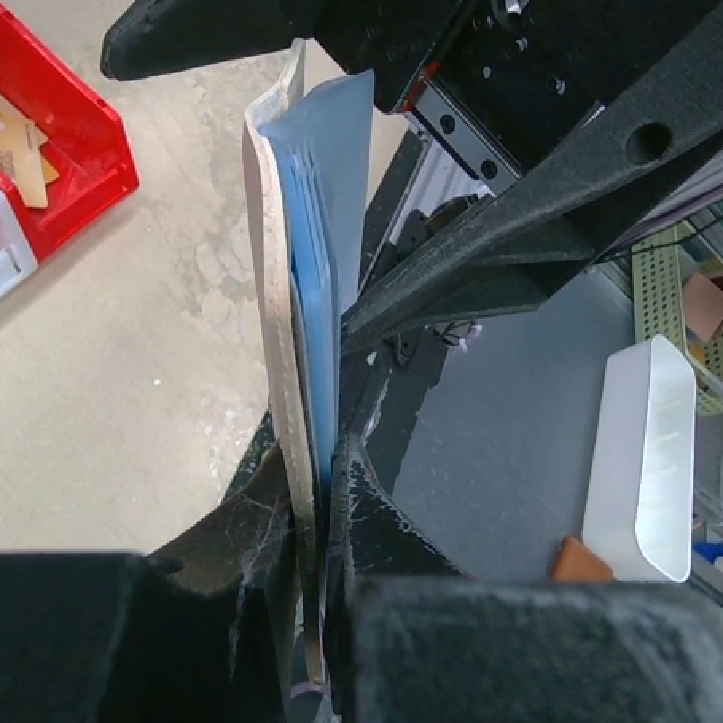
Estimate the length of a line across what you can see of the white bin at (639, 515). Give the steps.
Real size: about 12.7 cm
Opposite edges: (595, 456), (694, 460)
Size in pixels = sqrt((694 - 595)^2 + (460 - 456)^2) = 99 px
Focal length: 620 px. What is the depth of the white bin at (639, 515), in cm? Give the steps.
Distance = focal length * real size / size in pixels = 620 * 12.7 / 99 = 79.5 cm
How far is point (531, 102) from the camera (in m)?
0.182
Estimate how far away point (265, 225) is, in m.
0.102
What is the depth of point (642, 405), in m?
0.804
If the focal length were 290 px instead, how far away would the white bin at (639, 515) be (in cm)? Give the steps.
Distance = focal length * real size / size in pixels = 290 * 12.7 / 99 = 37.2 cm
